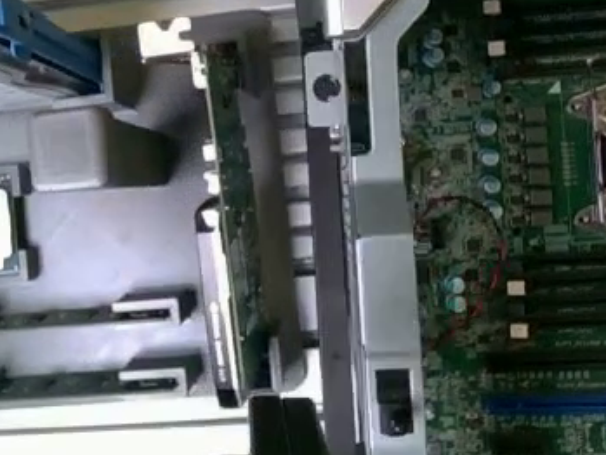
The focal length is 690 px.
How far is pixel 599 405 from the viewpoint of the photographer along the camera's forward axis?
357 mm

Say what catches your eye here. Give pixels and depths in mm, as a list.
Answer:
- long green circuit-board ram [233,209]: 304 mm
- grey plastic parts tray [85,252]: 371 mm

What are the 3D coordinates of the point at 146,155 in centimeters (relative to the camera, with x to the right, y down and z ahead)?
(-7.2, -3.3, 31.0)

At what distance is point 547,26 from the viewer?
1.137 ft

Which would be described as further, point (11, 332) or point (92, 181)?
point (11, 332)

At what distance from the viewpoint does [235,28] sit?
36.0 centimetres

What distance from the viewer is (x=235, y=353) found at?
0.30m

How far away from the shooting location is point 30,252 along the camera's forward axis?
367mm

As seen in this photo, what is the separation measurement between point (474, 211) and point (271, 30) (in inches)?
5.65

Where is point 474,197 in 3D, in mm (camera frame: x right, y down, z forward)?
(86, -16, 356)

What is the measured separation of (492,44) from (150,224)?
198mm

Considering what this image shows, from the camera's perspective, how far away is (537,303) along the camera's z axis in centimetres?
35.6

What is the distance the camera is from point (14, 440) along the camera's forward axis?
389 millimetres

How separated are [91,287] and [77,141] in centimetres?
16.0

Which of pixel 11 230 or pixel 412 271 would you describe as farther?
pixel 11 230

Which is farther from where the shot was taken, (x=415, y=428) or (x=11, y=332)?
(x=11, y=332)

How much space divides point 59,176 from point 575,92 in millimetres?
255

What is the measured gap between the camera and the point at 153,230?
1.210ft
